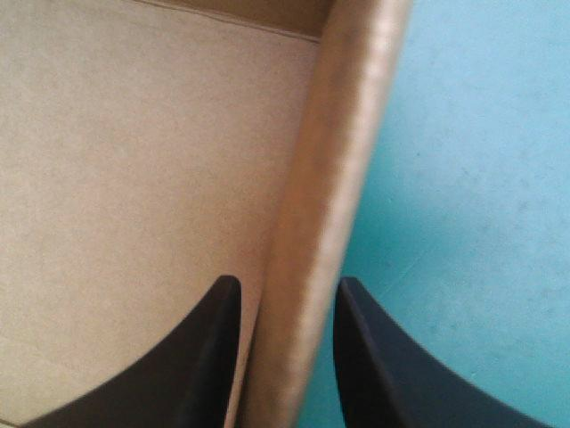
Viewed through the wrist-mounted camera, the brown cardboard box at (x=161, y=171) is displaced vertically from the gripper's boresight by 0.024 m up.
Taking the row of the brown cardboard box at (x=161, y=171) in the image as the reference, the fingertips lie below it.
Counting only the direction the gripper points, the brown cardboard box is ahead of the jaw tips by 0.048 m.
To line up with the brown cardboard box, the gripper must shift left.
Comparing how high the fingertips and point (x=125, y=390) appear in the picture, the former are higher.
